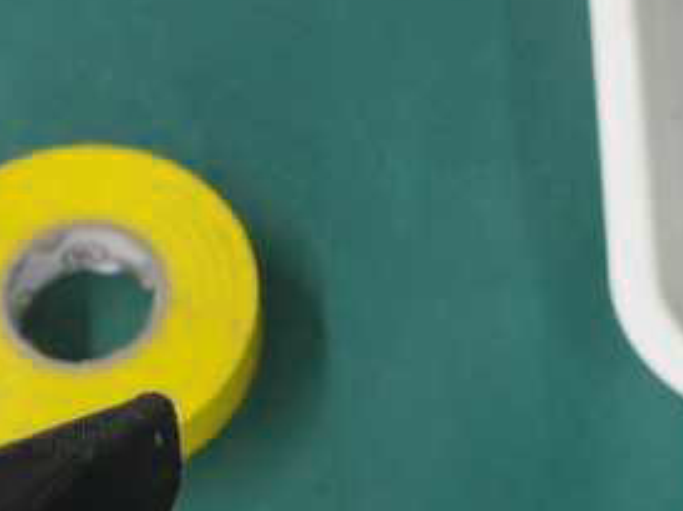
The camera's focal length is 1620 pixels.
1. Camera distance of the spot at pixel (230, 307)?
About 33.7 cm
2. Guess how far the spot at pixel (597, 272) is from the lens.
About 36.2 cm
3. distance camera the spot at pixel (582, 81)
About 38.5 cm
